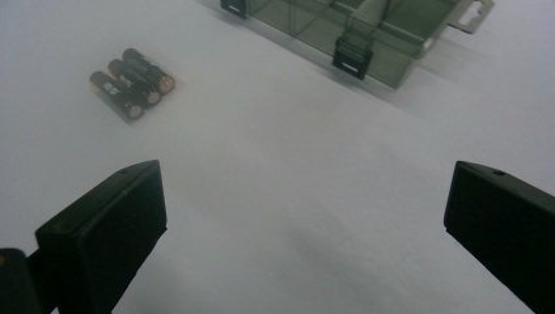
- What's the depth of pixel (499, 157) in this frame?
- ~0.181m
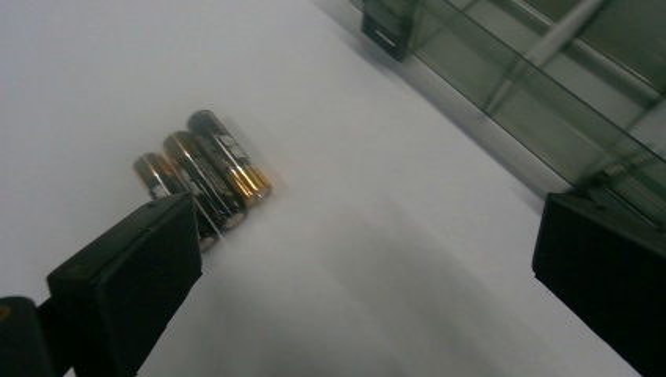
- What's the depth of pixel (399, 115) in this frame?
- ~0.161m
